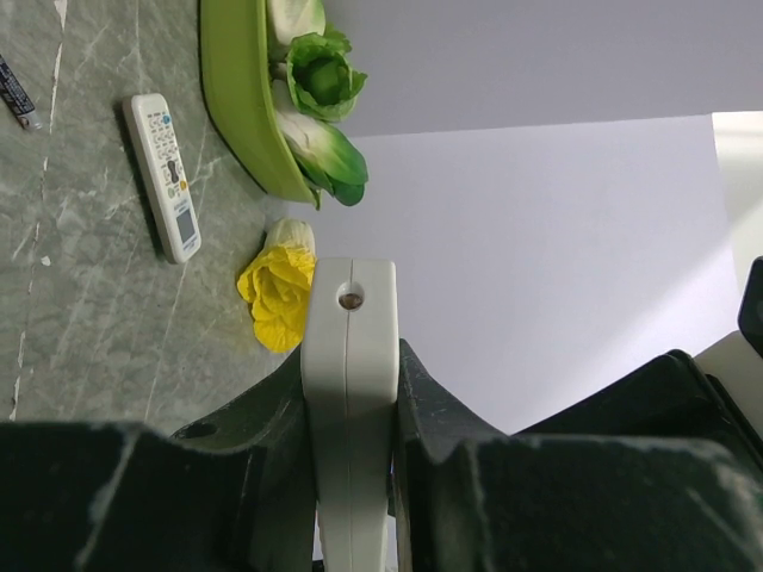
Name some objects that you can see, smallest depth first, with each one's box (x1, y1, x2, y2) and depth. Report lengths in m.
- white remote control: [123, 94, 201, 263]; 0.343 m
- green plastic basket: [200, 0, 317, 206]; 0.483 m
- green artificial bok choy: [273, 80, 368, 206]; 0.610 m
- yellow artificial vegetable: [237, 218, 316, 353]; 0.629 m

